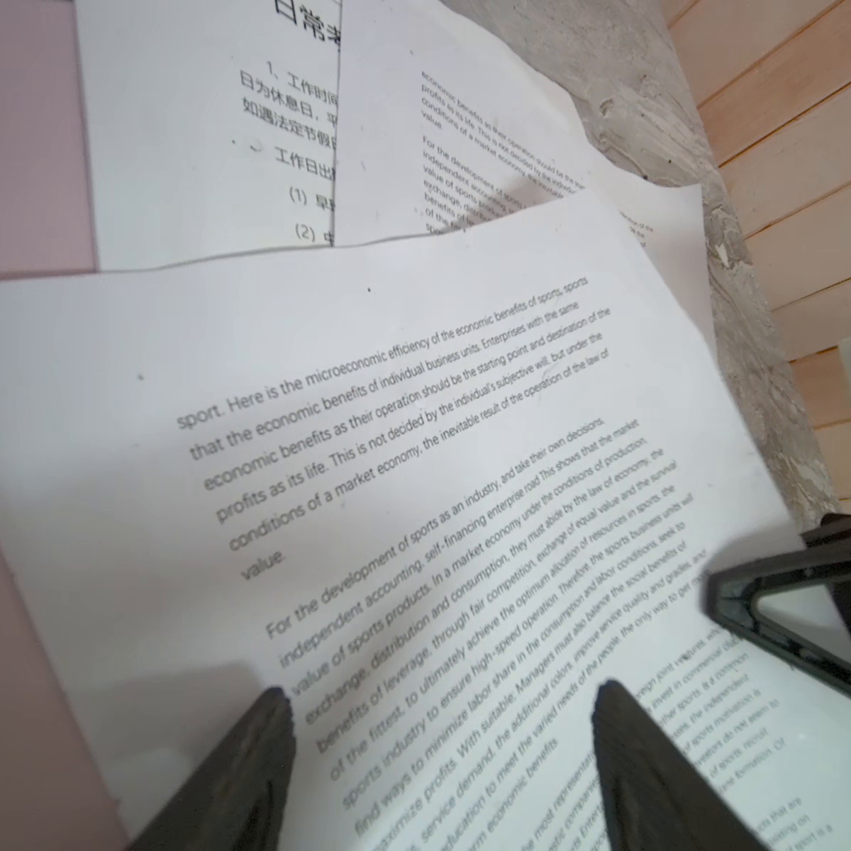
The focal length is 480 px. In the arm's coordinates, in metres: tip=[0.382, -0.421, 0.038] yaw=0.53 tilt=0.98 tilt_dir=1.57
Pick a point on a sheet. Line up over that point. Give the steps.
Sheet: pixel (357, 476)
Where the gripper would land: (378, 700)
Offset right in the picture ≈ -0.009 m
Offset up in the picture ≈ 0.048 m
Picture right, in the arm's axes = (cos(yaw), sin(yaw)) = (cos(0.53), sin(0.53)) = (0.863, 0.506)
Picture up, in the arm's axes = (-sin(yaw), cos(yaw)) = (-0.506, 0.863)
Move = offset right * picture right + offset up * picture up = -0.009 * (0.863, 0.506) + 0.048 * (-0.506, 0.863) = (-0.032, 0.037) m
Goal = tip + move = (0.382, -0.421) + (-0.032, 0.037) = (0.350, -0.384) m
Distance to move = sqrt((-0.032)^2 + 0.037^2) = 0.049 m
Lined up before the move (within 0.02 m)? 0.049 >= 0.02, so no
